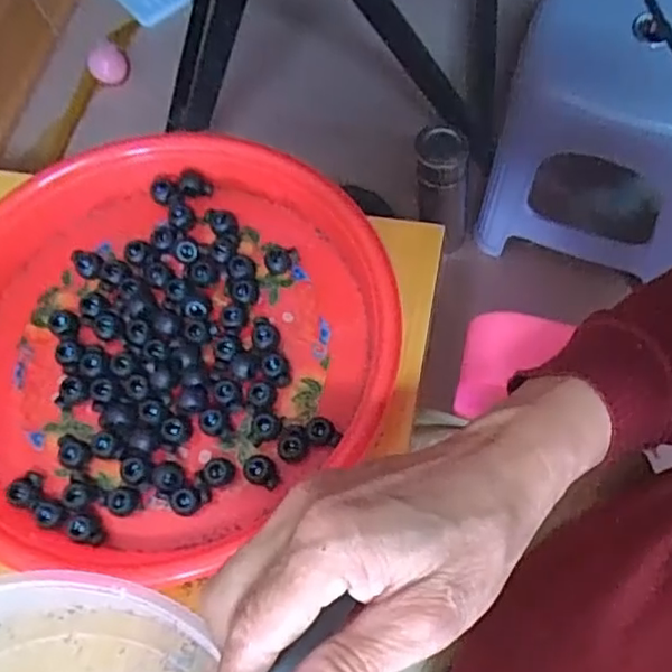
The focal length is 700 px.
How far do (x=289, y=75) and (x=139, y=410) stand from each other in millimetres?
958

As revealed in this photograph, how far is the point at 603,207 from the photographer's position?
82.2 centimetres

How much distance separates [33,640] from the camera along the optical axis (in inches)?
14.40

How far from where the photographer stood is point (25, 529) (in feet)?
1.231

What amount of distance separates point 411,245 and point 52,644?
284mm

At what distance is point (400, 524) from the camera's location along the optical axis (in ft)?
0.755

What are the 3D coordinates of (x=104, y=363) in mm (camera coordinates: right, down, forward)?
(-120, 17, 410)

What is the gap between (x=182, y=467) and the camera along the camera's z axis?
386 millimetres

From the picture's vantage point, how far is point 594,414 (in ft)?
0.899

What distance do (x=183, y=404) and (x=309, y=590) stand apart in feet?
0.609

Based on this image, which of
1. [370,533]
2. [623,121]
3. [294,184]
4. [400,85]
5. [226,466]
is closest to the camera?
[370,533]

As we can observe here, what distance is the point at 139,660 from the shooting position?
1.165ft

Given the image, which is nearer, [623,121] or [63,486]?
[63,486]

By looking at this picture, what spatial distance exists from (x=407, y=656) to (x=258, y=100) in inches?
47.12

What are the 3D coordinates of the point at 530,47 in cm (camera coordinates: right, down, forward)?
(24.5, -35.0, 85.3)

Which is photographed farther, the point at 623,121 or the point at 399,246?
the point at 623,121

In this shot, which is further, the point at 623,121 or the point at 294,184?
the point at 623,121

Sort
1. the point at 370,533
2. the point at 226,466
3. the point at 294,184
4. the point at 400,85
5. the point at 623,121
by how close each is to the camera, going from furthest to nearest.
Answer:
1. the point at 400,85
2. the point at 623,121
3. the point at 294,184
4. the point at 226,466
5. the point at 370,533

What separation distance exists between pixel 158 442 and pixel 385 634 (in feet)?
0.636

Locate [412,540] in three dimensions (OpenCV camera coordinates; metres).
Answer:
(0.027, 0.069, 0.229)

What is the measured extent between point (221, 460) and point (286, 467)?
3.3 centimetres

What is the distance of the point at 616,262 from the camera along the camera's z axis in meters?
0.888

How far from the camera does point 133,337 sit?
16.29 inches
